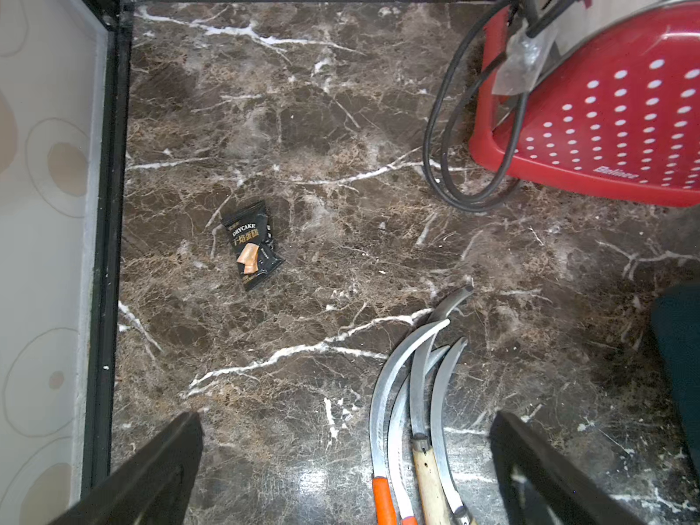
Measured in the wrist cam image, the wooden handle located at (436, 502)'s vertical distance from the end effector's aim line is 23.4 cm down.
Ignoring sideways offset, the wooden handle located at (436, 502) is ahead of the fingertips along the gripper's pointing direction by 9.3 cm.
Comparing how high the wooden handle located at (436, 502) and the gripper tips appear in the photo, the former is lower.
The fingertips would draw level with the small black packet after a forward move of 23.2 cm.
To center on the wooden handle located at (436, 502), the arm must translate right.
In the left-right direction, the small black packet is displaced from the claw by 10.6 cm to the left.
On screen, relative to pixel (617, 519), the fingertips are higher.
